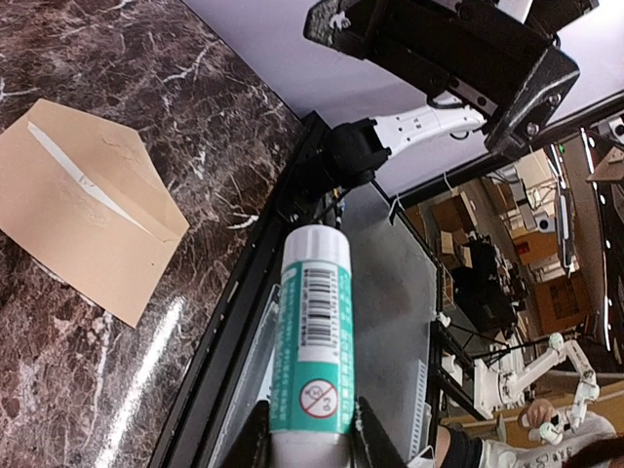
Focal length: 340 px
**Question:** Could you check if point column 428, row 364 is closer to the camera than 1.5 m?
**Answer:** Yes.

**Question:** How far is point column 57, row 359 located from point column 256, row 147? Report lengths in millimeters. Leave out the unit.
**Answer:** 392

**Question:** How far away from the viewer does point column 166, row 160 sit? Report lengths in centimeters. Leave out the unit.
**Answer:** 36.2

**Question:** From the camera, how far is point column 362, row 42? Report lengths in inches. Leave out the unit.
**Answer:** 6.7

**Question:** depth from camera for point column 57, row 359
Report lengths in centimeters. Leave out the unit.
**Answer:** 20.9

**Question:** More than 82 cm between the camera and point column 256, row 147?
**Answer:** No.

